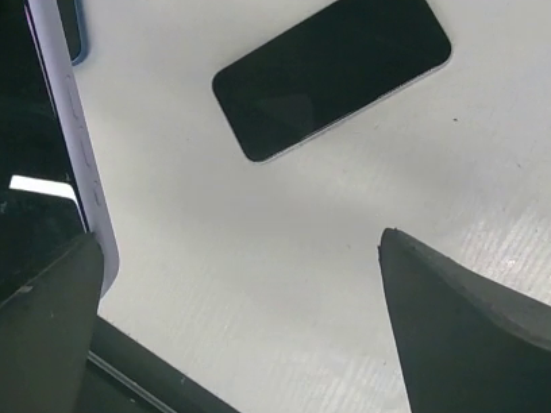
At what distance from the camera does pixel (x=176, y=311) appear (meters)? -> 0.369 meters
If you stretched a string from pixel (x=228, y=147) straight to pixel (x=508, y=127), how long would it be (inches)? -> 6.9 inches
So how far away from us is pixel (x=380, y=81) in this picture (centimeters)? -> 32.7 centimeters
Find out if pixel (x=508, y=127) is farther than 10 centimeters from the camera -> yes
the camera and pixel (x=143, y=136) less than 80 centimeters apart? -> yes
